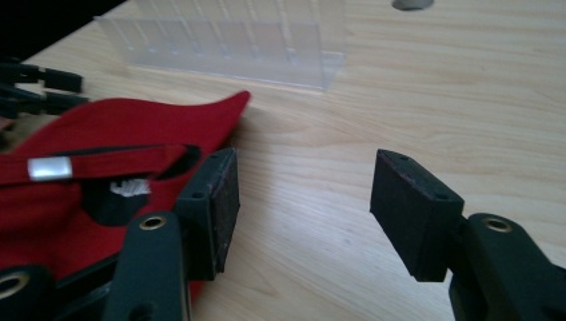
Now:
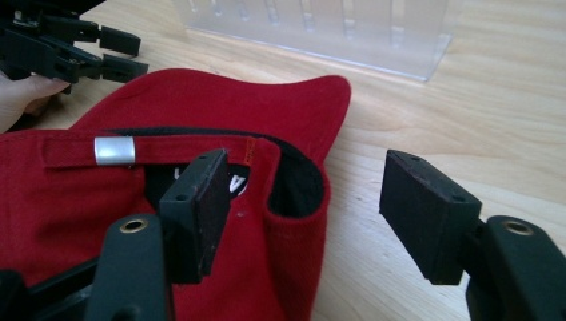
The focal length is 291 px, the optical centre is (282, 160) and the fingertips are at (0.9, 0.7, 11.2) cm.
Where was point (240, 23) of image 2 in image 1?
[172, 56]
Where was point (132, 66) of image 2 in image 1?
[74, 100]
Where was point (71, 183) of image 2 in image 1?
[6, 199]
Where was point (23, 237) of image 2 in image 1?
out of view
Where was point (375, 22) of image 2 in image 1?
[273, 45]
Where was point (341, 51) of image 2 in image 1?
[255, 72]
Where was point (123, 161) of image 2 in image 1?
[60, 177]
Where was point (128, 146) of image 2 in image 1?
[63, 164]
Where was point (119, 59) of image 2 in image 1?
[61, 96]
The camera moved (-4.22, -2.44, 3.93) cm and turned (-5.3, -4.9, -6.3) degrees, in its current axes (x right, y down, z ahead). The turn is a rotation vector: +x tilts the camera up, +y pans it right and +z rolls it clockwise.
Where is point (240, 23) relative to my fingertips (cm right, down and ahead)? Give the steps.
Same point in image 1: (172, 56)
Lens distortion: small
With the camera's turn undone = (172, 56) rotated by (5.3, 4.9, 6.3) degrees = (209, 17)
Disparity in x = 209 - 240 = -31 px
Pixels from centre = 209 - 282 = -73 px
Depth = (focal length * move right - pixels from centre * move ahead) / disparity = (291 * (-4.22) - (-73) * 3.93) / (-31) = (-1228.02 - (-286.89)) / (-31) = -941.13 / (-31) = 30.4 cm
Right of the camera = (x - centre x) * depth / focal length = (240 - 282) * 30.4 / 291 = -4.4 cm
Down from the camera = (y - centre y) * depth / focal length = (23 - 160) * 30.4 / 291 = -14.3 cm
From the fingertips = (right, down, depth) - fingertips = (-4.4, -14.3, 30.4) - (0.9, 0.7, 11.2) = (-5.3, -15.0, 19.2) cm
Is that point where the fingertips would close? no
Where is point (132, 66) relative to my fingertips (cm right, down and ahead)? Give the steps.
Same point in image 1: (74, 100)
Lens distortion: small, but there's too little parallax to triangulate reliably
Depth ≈ 27.0 cm
Right of the camera = (x - centre x) * depth / focal length = (132 - 282) * 27.0 / 291 = -13.9 cm
Down from the camera = (y - centre y) * depth / focal length = (66 - 160) * 27.0 / 291 = -8.7 cm
From the fingertips = (right, down, depth) - fingertips = (-13.9, -8.7, 27.0) - (0.9, 0.7, 11.2) = (-14.8, -9.4, 15.8) cm
Is that point where the fingertips would close? no
